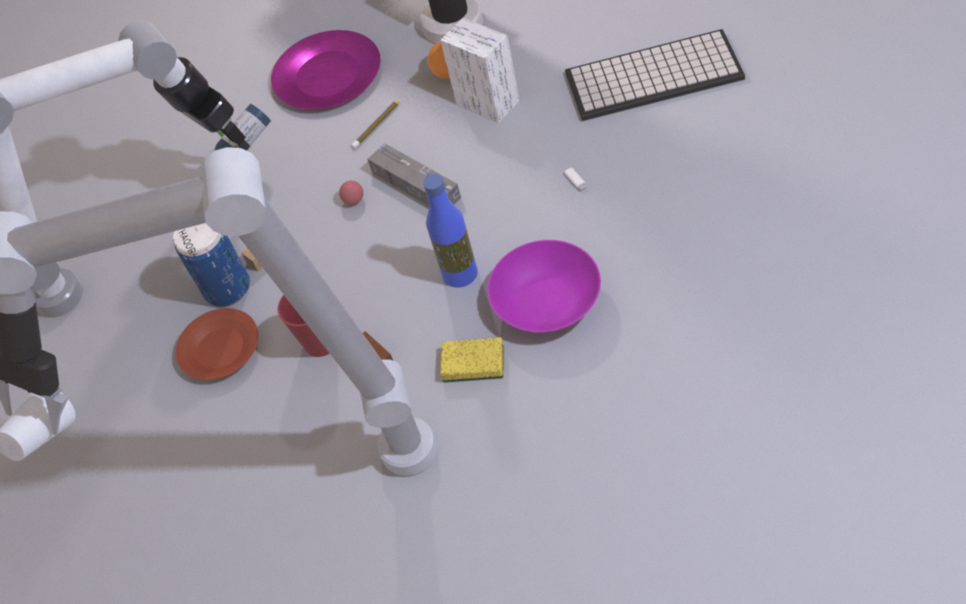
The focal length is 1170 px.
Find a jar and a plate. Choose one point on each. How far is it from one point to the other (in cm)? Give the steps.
Jar: at (212, 264), depth: about 190.0 cm
Plate: at (216, 343), depth: about 194.3 cm
Gap in the image plane: about 13.0 cm
Depth gap = 194.3 - 190.0 = 4.3 cm
Straight-line distance = sqrt(gap in the image plane^2 + depth gap^2) = sqrt(13.0^2 + 4.3^2) = 13.7 cm
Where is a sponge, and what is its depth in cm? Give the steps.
Position in the image: (472, 359)
Edge pixels: (441, 362), (502, 357)
Size in the image = sqrt((502 - 441)^2 + (362 - 357)^2) = 61 px
Physical size: about 9.7 cm
Depth = focal length * physical size / size in the image = 1170 * 9.7 / 61 = 186.0 cm
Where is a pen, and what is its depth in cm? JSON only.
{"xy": [375, 124], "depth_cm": 217.6}
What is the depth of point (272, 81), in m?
2.280
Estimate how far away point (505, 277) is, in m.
1.901
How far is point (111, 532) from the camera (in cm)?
177.1
